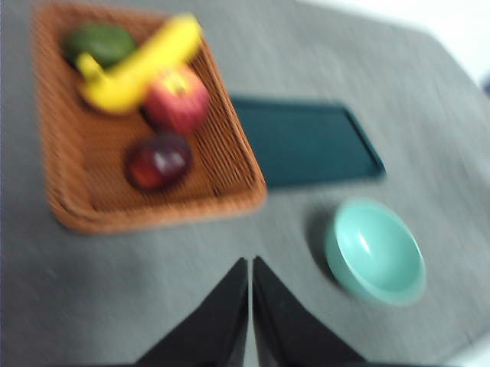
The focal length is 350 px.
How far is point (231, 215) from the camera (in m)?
0.402
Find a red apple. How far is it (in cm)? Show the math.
Pixel: (178, 99)
Endpoints: (155, 125), (200, 80)
Apparent size = √((200 - 155)² + (125 - 80)²) = 64 px
True size ≈ 7.0 cm
Distance from the camera = focal length · true size / apparent size = 350 · 7.0 / 64 = 38.3 cm
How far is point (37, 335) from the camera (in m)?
0.269
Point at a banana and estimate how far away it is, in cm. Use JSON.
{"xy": [115, 91], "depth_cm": 35.3}
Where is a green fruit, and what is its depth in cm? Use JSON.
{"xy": [109, 43], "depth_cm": 38.9}
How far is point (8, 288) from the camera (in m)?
0.276
